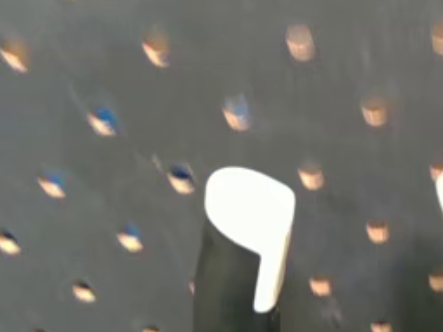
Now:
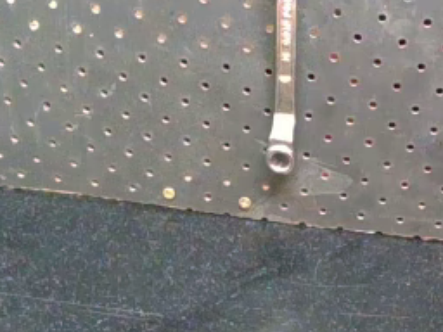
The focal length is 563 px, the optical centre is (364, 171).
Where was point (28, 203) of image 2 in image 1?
out of view
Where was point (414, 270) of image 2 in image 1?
out of view
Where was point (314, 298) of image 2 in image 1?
out of view
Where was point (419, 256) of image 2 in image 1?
out of view
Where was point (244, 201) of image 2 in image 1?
out of view
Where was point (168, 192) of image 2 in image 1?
out of view
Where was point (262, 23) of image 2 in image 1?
out of view
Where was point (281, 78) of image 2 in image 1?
out of view
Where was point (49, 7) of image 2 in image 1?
out of view
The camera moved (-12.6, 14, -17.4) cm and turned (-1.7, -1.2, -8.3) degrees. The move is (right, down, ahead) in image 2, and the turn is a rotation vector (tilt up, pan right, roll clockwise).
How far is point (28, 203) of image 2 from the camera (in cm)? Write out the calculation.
Same point in image 1: out of view, so can't triangulate
Depth by eye ≈ 38.1 cm
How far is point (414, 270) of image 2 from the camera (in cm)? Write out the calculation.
Same point in image 1: out of view, so can't triangulate
Depth by eye ≈ 35.6 cm
